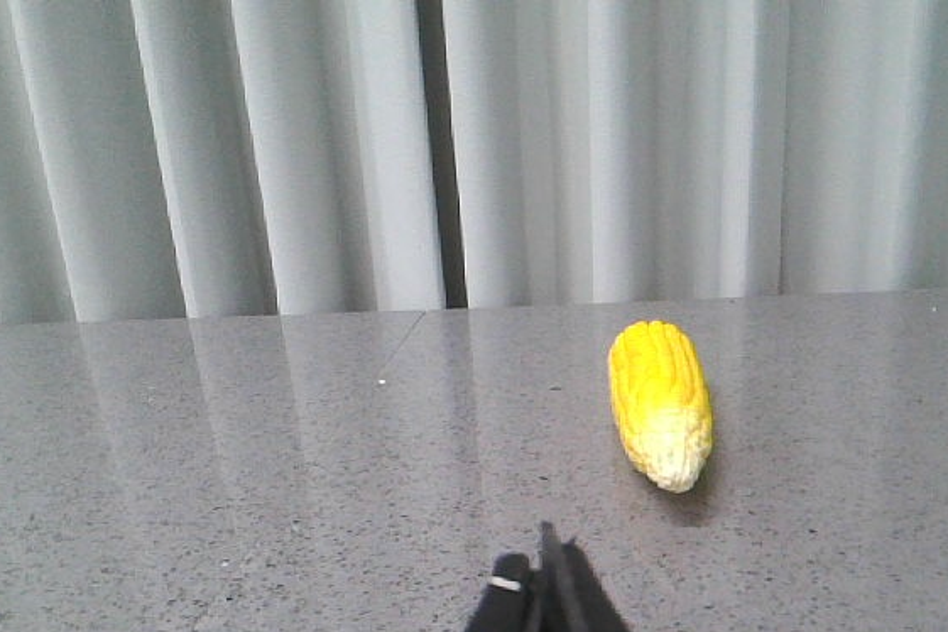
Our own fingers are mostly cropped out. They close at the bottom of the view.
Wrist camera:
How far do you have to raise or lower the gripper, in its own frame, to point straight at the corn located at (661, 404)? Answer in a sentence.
The gripper should go 6.9 cm down.
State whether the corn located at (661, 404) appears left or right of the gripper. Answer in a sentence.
Pretty sure it's right.
